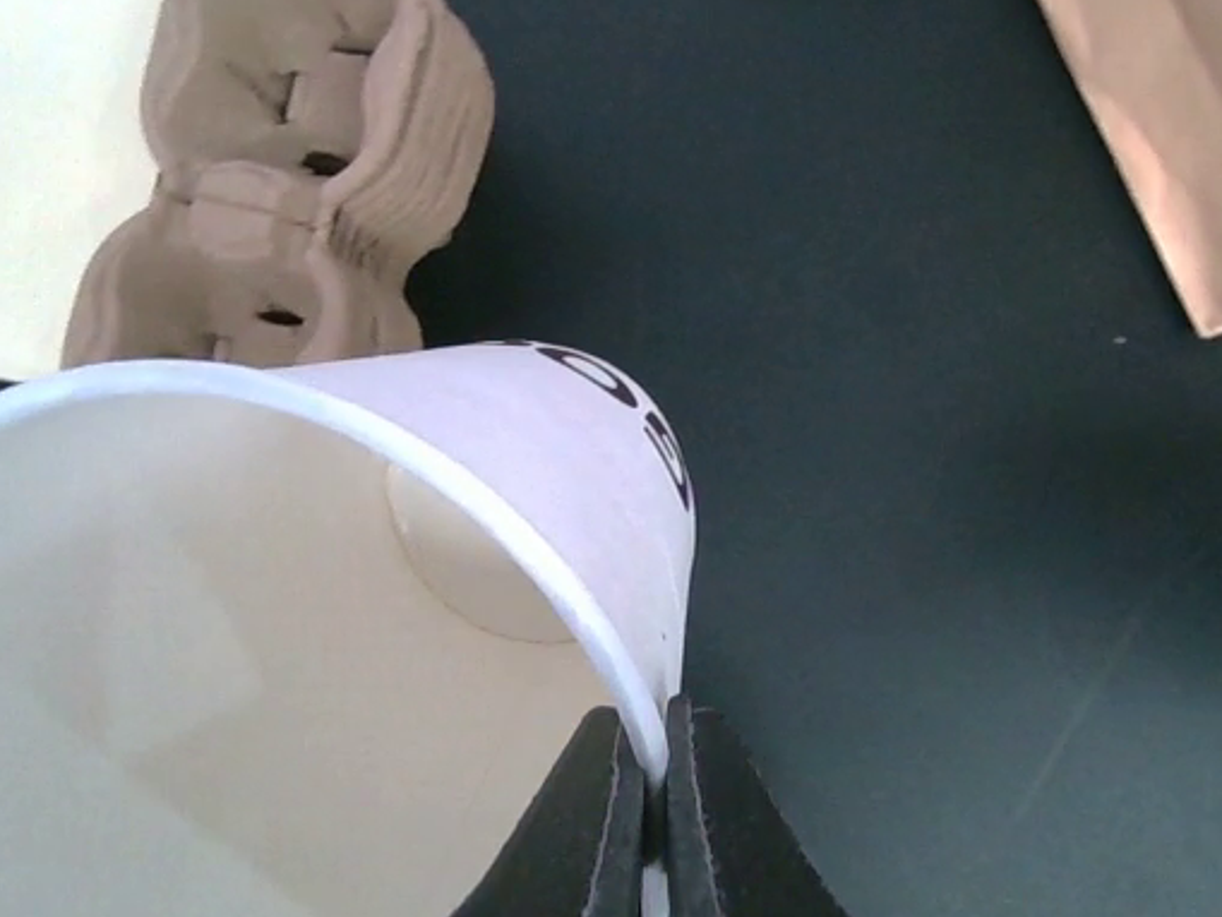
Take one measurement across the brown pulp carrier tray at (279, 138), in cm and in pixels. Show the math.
True size ≈ 11.8 cm
Opposite edges: (140, 123), (458, 216)
Size in the image = √((458 − 140)² + (216 − 123)²) = 331 px
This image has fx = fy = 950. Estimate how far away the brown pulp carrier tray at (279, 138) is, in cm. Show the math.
Distance = focal length × true size / size in the image = 950 × 11.8 / 331 = 33.9 cm
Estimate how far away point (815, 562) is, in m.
0.376
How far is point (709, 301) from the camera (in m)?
0.403
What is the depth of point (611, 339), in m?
0.407
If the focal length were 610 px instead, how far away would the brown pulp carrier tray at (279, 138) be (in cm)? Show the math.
Distance = focal length × true size / size in the image = 610 × 11.8 / 331 = 21.7 cm
